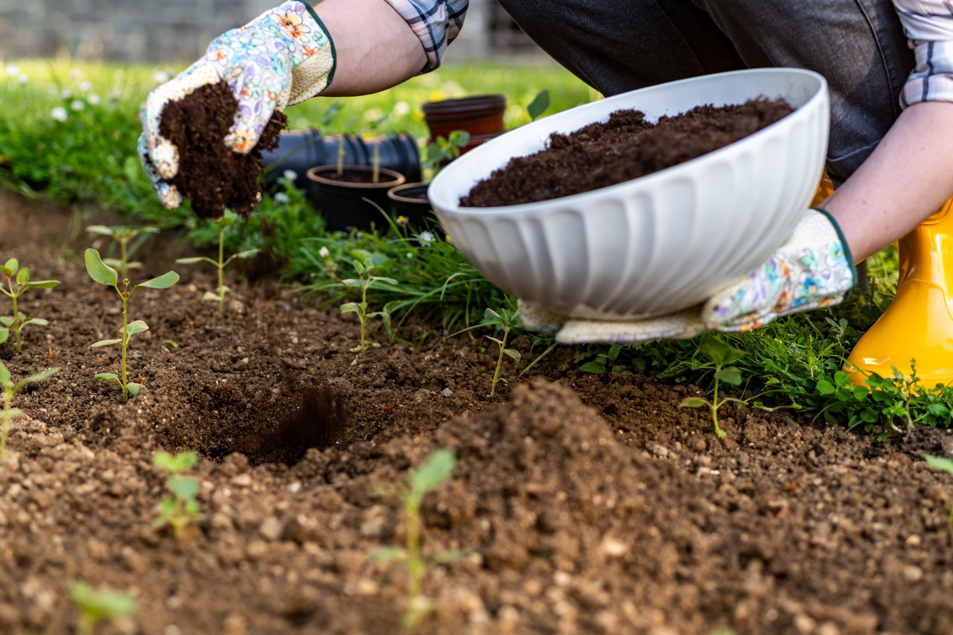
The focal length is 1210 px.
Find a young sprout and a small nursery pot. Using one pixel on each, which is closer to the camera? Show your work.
Young sprout: at (413, 530), depth ≈ 69.3 cm
Small nursery pot: at (351, 195), depth ≈ 134.5 cm
Compare the depths: 69.3 < 134.5
Closer to the camera: young sprout
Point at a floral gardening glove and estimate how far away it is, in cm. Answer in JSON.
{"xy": [740, 301], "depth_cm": 81.3}
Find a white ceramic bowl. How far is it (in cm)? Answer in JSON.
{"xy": [646, 211], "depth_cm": 74.2}
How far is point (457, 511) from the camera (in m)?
0.76
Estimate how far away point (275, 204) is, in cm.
142.9
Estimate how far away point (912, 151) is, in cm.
88.6
